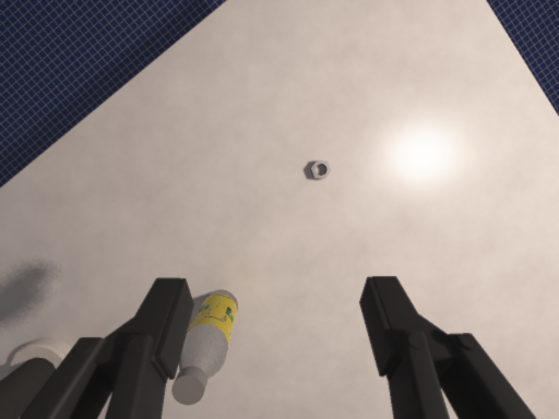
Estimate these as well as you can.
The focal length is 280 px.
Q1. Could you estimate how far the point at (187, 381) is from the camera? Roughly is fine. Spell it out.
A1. ten inches

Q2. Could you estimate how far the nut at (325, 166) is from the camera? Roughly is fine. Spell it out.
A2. sixteen inches

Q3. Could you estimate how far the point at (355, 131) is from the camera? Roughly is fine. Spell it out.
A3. sixteen inches

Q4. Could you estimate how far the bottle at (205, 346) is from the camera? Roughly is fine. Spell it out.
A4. eleven inches

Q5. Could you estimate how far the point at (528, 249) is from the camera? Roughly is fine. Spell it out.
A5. seventeen inches

